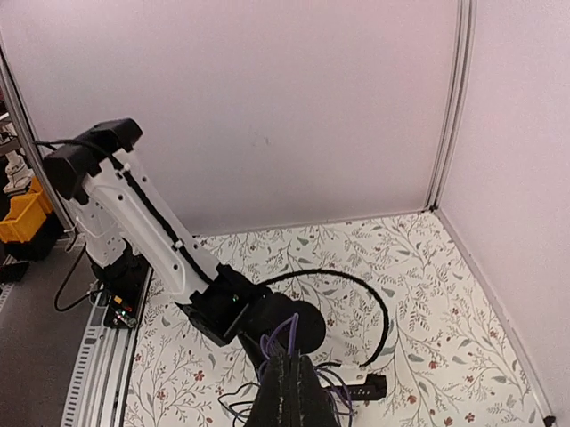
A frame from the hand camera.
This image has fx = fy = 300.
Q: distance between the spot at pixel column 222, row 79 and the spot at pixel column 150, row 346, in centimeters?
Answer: 53.2
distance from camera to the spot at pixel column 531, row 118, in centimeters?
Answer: 38.7
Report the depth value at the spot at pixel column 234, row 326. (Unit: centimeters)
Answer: 32.9
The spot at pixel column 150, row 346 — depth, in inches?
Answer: 19.3
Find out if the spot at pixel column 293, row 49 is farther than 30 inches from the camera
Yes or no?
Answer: no
